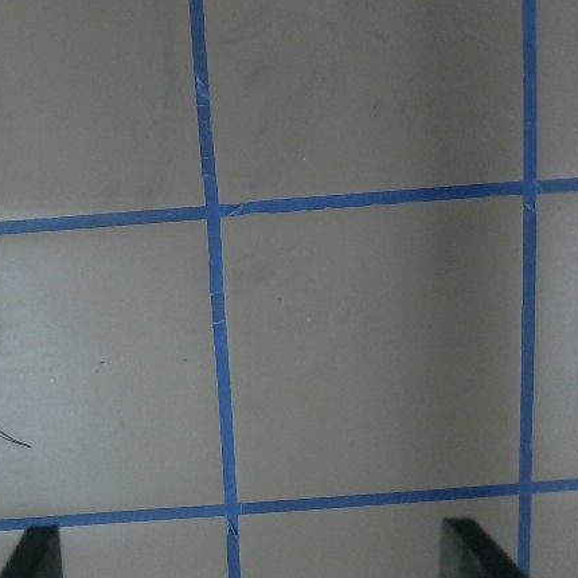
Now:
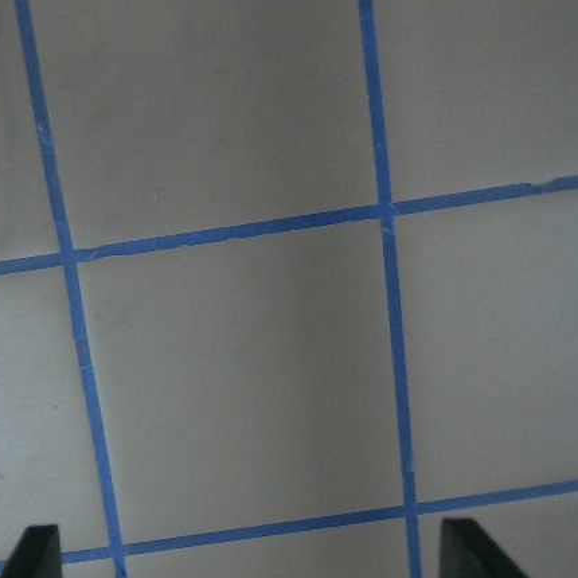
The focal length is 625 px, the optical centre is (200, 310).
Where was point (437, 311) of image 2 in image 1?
[570, 290]
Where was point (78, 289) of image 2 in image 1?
[219, 244]
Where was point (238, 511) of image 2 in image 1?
[354, 478]
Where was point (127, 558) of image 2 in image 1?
[240, 517]
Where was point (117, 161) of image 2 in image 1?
[271, 119]
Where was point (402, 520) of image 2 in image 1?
[515, 498]
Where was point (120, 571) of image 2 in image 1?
[232, 530]
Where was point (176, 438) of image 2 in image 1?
[300, 400]
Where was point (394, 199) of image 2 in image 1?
[539, 177]
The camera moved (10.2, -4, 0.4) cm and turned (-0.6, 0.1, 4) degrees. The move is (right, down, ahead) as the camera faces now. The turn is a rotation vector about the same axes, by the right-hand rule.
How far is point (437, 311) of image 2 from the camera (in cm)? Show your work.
Same point in image 1: (570, 290)
Lens distortion: small
Corrected for the turn = (570, 290) rotated by (0.6, -0.1, -4) degrees = (566, 258)
Parallax in x = 566 − 437 = 129 px
Pixels from centre = 566 − 200 = 366 px
Depth = (focal length × move right − pixels from centre × move ahead) / parallax = (625 × 10.2 − 366 × 0.4) / 129 = (6375 − 146.4) / 129 = 6228.6 / 129 = 48.3 cm
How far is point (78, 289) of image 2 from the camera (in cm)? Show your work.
Same point in image 1: (219, 244)
Lens distortion: small
Corrected for the turn = (219, 244) rotated by (0.6, -0.1, -4) degrees = (213, 236)
Parallax in x = 213 − 78 = 135 px
Pixels from centre = 213 − 200 = 13 px
Depth = (focal length × move right − pixels from centre × move ahead) / parallax = (625 × 10.2 − 13 × 0.4) / 135 = (6375 − 5.2) / 135 = 6369.8 / 135 = 47.2 cm
